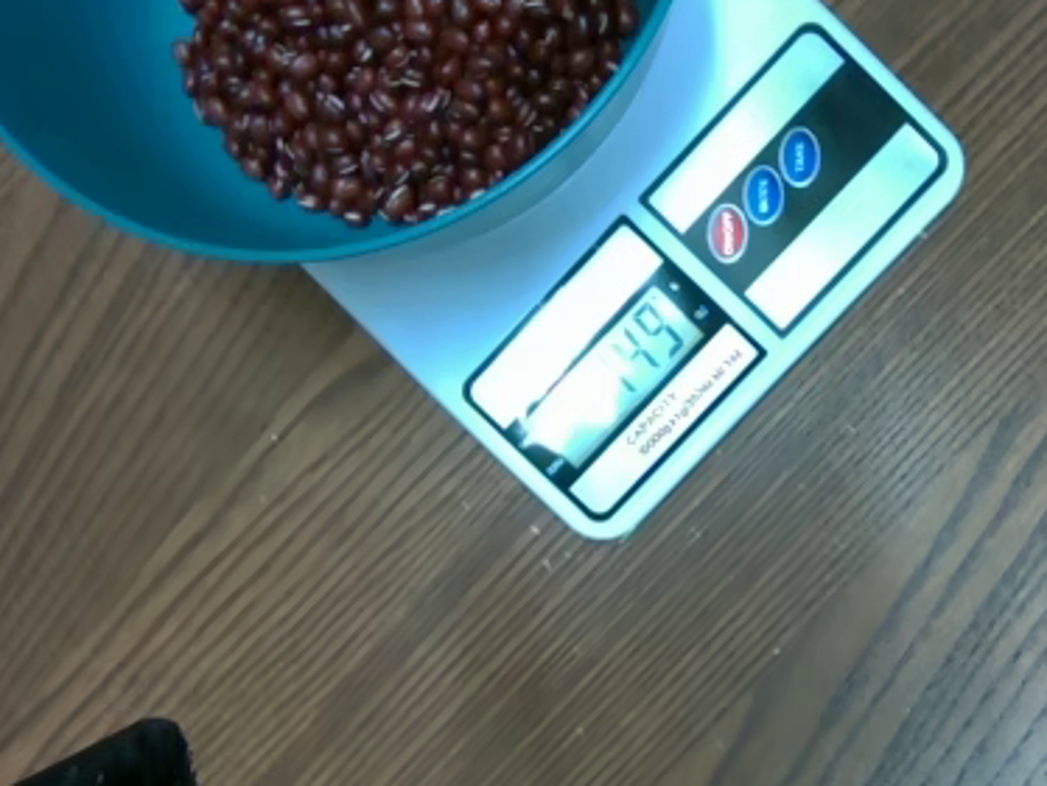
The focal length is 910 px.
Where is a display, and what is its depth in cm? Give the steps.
Pixel: (656, 337)
Edges: (545, 446), (679, 312)
Size in the image = sqrt((679 - 545)**2 + (446 - 312)**2) = 190 px
Actual size ~ 5.3 cm
Depth = focal length * actual size / size in the image = 910 * 5.3 / 190 = 25.4 cm
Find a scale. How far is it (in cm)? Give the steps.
Pixel: (600, 323)
Edges: (454, 413), (842, 25)
Size in the image = sqrt((842 - 454)**2 + (413 - 25)**2) = 549 px
Actual size ~ 15.2 cm
Depth = focal length * actual size / size in the image = 910 * 15.2 / 549 = 25.2 cm
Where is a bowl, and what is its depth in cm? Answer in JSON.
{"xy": [60, 20], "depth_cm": 21.5}
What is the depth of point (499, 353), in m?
0.257
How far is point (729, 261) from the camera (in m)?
0.252
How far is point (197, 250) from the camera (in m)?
0.178
